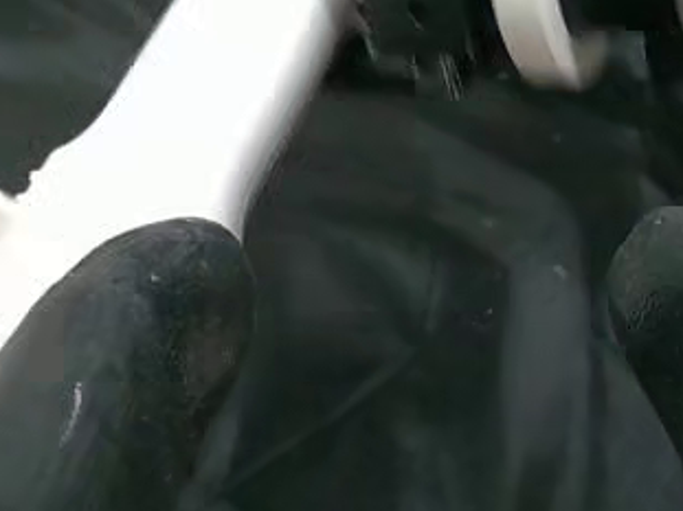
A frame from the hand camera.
Q1. Depth of the surface at (460, 330) from the viewer?
A1. 0.233 m

Q2. If I'm looking through this camera, how far away is the surface at (354, 264)?
A2. 0.255 m

Q3. If I'm looking through this camera, how far away is the surface at (135, 275)?
A3. 0.078 m

